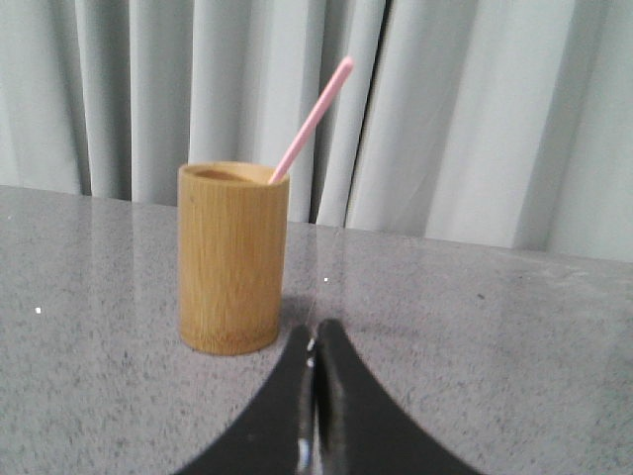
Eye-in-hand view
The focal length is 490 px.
The point at (479,62) and the point at (32,416): which of them is farther from the lens? point at (479,62)
Tell me the distance between the camera and the point at (351,310). (Unit: centimeters) 45.3
Give the depth of the point at (119,196) relative to the camera. (Unit: centimeters) 76.2
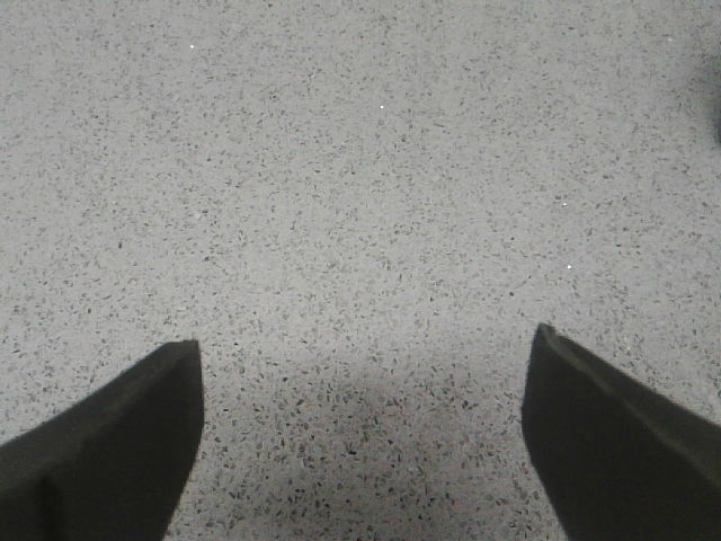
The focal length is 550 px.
The point at (26,64) and the point at (394,317): which of them is farther from the lens? point at (26,64)
Tell me the distance between the camera and the point at (649,209). (Unit: centimeters) 30.6
Give the depth of the point at (318,470) relative to the camera. (Unit: centimeters) 24.7
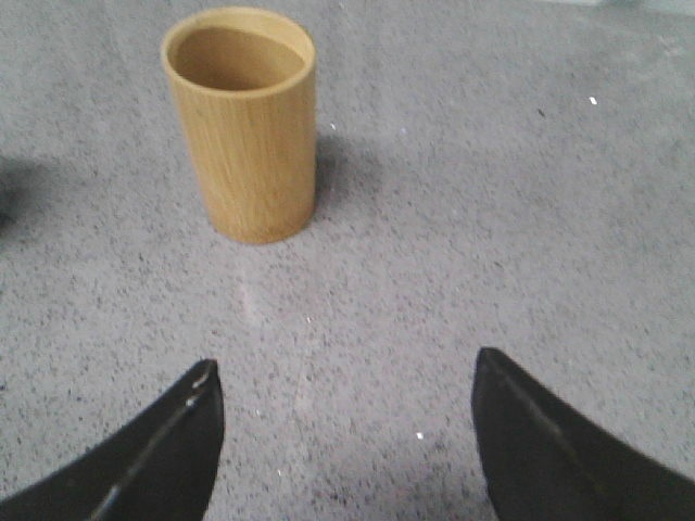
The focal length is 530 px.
The point at (674,145) and the point at (266,304): which of them is farther from the lens? point at (674,145)
Tell me the distance between the camera and the point at (67,96). (Unit: centimeters) 44.8
Give the depth of the point at (60,465) relative to the camera. (Unit: centimeters) 28.2
